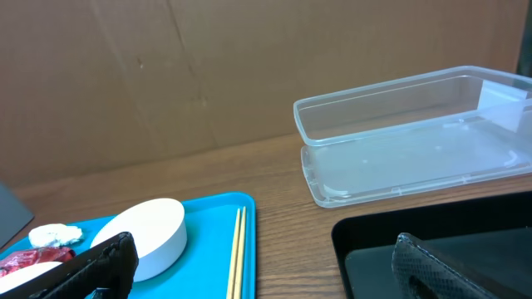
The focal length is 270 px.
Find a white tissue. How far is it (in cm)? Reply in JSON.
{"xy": [56, 235], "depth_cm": 41.8}
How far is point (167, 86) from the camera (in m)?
0.584
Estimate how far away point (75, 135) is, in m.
0.644
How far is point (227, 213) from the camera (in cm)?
40.9
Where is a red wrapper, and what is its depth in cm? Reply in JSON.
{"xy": [21, 258], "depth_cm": 38.2}
